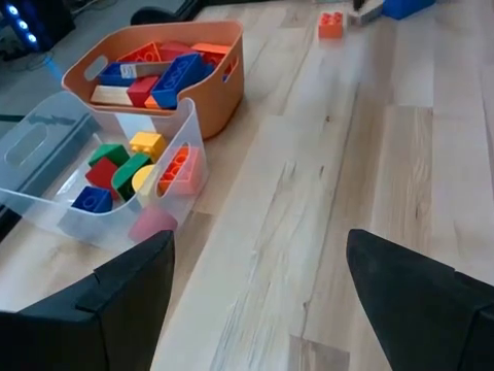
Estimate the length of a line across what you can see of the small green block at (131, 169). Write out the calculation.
Actual size ≈ 4.7 cm
Endpoints: (119, 193), (141, 153)
Size in pixels = √((141 - 119)² + (193 - 153)²) = 46 px
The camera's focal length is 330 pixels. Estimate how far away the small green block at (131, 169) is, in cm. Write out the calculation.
Distance = focal length · actual size / size in pixels = 330 · 4.7 / 46 = 33.7 cm
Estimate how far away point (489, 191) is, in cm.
27.0
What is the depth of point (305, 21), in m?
0.532
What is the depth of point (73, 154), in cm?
42.0
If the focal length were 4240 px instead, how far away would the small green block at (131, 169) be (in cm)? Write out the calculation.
Distance = focal length · actual size / size in pixels = 4240 · 4.7 / 46 = 433.2 cm
